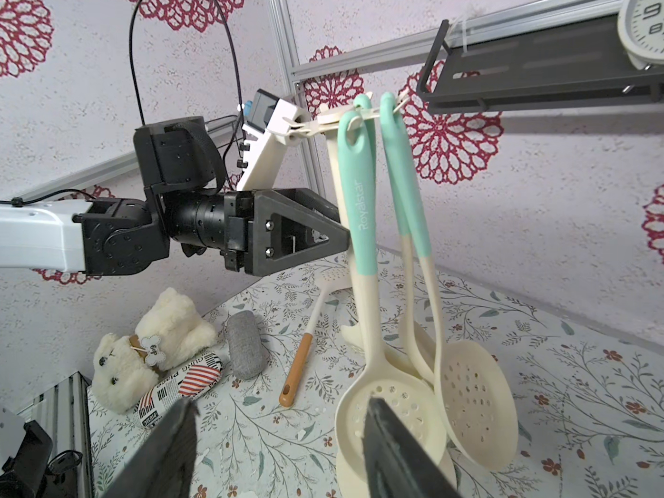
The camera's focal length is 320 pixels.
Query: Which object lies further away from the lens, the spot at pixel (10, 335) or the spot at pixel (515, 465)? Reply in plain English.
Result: The spot at pixel (10, 335) is further away.
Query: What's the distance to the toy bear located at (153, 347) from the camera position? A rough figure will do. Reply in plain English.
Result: Approximately 56 centimeters.
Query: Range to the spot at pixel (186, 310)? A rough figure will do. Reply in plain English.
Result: Its depth is about 59 centimeters.
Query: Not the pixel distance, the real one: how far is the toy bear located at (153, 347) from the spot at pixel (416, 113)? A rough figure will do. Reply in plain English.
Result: It comes to 66 centimeters.
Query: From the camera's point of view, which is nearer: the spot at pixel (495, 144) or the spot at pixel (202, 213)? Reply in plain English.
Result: Closer: the spot at pixel (202, 213)
